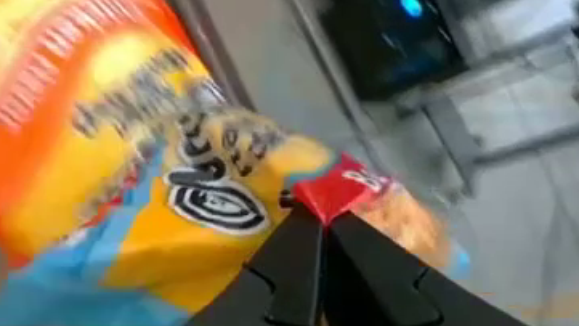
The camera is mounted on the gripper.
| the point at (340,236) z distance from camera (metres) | 0.09 |
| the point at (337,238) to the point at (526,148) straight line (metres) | 2.90 |
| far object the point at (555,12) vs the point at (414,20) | point at (555,12) |
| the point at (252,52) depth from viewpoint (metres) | 1.81 |
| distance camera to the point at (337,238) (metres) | 0.09 |
